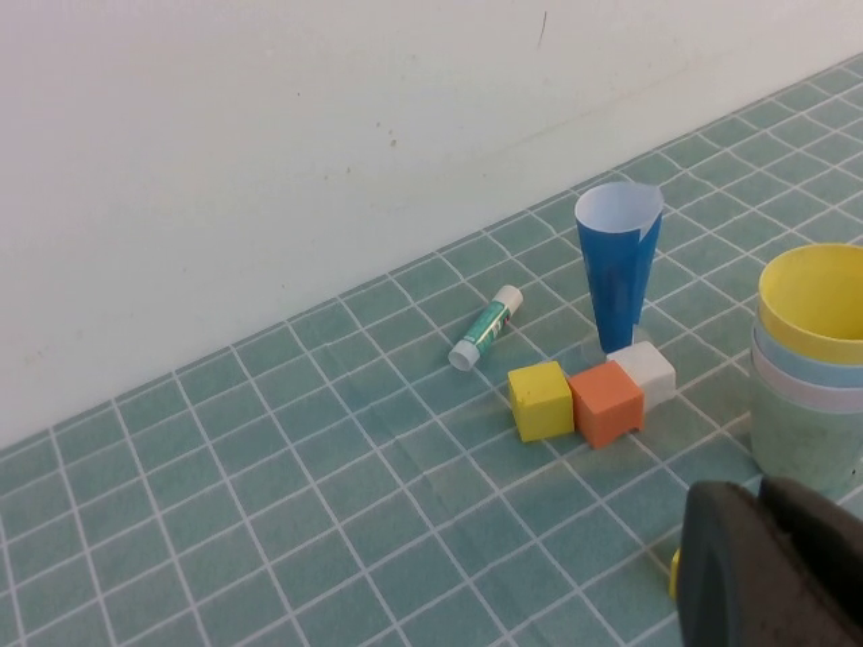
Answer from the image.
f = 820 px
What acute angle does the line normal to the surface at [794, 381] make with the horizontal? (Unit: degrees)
1

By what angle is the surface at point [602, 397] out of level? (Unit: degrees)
3

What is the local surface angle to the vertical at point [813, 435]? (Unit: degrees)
8

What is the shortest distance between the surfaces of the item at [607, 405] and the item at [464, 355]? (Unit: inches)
3.4

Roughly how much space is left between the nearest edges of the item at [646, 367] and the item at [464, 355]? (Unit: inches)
3.7

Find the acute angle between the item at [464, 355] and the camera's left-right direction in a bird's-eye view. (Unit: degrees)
57

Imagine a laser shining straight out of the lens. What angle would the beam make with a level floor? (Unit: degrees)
40

